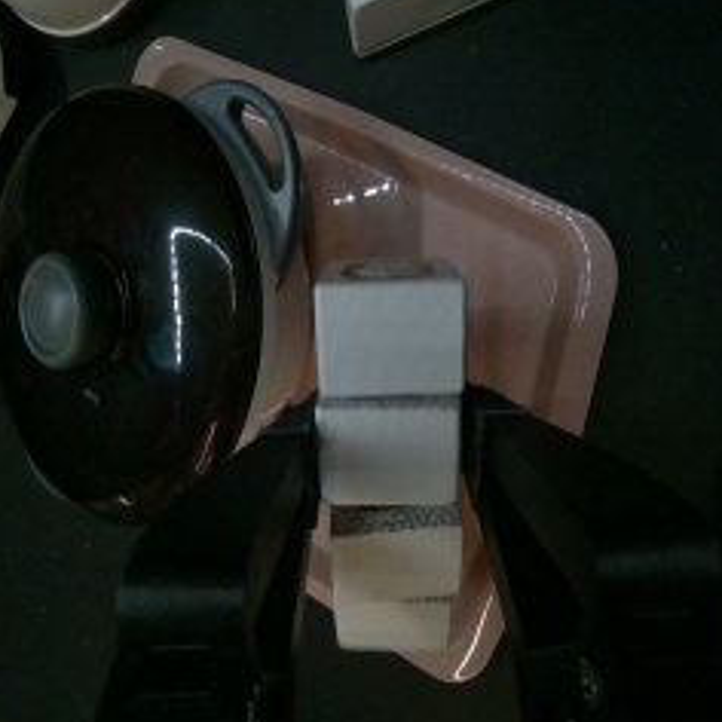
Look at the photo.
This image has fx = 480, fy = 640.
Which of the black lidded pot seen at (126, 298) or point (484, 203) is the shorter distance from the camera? black lidded pot seen at (126, 298)
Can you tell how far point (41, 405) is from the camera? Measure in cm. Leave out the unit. 14.6
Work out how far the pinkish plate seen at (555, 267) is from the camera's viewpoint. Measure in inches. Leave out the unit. 6.5
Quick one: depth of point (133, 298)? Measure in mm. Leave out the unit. 129
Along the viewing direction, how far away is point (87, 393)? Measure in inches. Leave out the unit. 5.5
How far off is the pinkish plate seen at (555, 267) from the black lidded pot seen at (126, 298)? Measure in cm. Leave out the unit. 13.6
